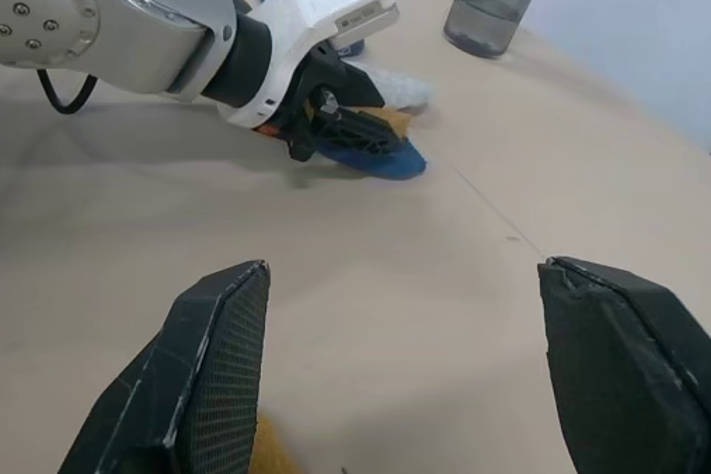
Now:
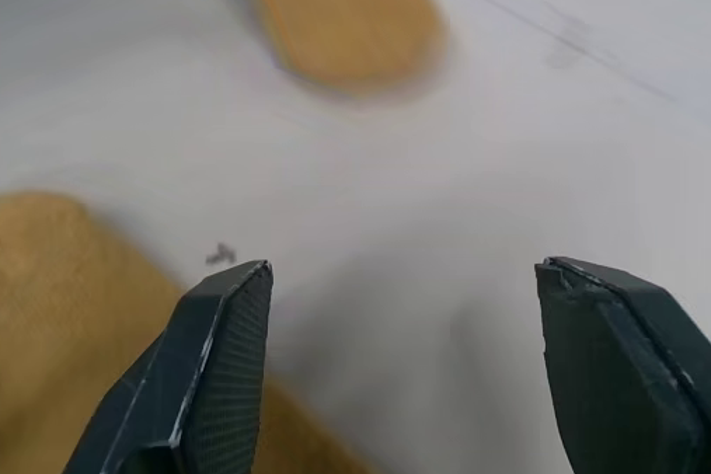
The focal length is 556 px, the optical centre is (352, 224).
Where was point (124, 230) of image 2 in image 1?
[289, 427]
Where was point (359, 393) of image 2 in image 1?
out of view
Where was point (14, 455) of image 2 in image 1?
out of view
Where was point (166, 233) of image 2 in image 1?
[316, 436]
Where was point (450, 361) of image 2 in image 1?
out of view
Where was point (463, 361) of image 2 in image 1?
out of view
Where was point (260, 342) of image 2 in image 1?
on the gripper
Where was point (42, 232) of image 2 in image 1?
hidden
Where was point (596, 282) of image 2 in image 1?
on the gripper
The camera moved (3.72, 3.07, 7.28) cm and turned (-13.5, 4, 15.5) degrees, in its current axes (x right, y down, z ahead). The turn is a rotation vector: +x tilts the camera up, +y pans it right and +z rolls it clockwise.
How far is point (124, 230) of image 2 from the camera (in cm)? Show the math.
Match in image 1: (289, 427)
Lens distortion: small
Corrected for the turn = (289, 427) rotated by (13.5, -4, -15.5) degrees = (291, 304)
Shift in x = 291 − 124 = 167 px
Pixels from centre = 291 − 352 = -61 px
Depth = (focal length × move right − pixels from centre × move ahead) ÷ shift = (556 × 3.72 − (-61) × 7.28) ÷ 167 = (2068.32 − (-444.08)) ÷ 167 = 2512.4 ÷ 167 = 15.0 cm
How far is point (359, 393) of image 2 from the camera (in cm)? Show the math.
Match in image 1: out of view, so can't triangulate
Estimated depth ≈ 12.6 cm
